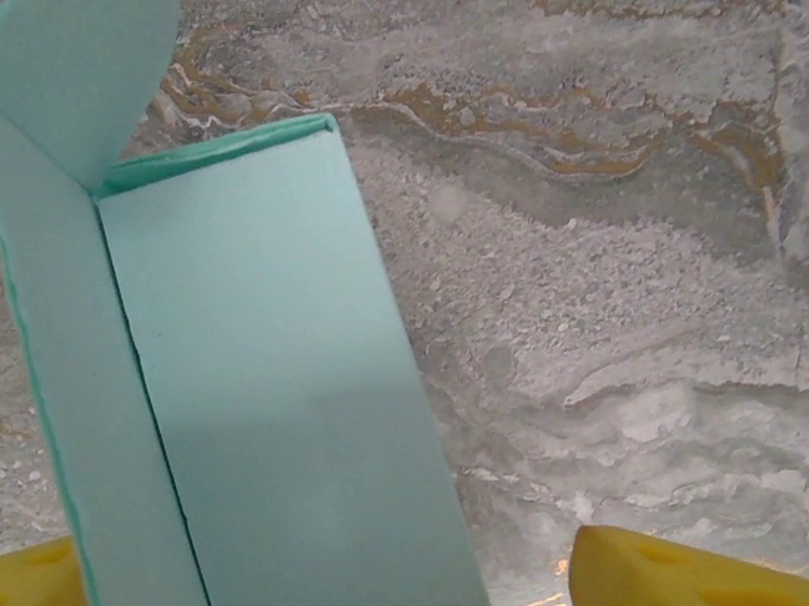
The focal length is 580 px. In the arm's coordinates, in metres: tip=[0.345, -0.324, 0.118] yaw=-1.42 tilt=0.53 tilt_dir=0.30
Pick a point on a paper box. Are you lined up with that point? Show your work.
Paper box: at (293, 433)
Where the gripper would land: (351, 562)
Offset right in the picture ≈ -0.007 m
Offset up in the picture ≈ 0.021 m
Picture right, in the arm's axes = (cos(yaw), sin(yaw)) = (cos(-1.42), sin(-1.42)) = (0.150, -0.989)
Picture up, in the arm's axes = (-sin(yaw), cos(yaw)) = (0.989, 0.150)
Move = offset right * picture right + offset up * picture up = -0.007 * (0.150, -0.989) + 0.021 * (0.989, 0.150) = (0.020, 0.010) m
Target = tip + move = (0.345, -0.324) + (0.020, 0.010) = (0.365, -0.314) m
Distance to move = sqrt(0.020^2 + 0.010^2) = 0.022 m
Lined up (within 0.02 m)? 0.022 >= 0.02, so no
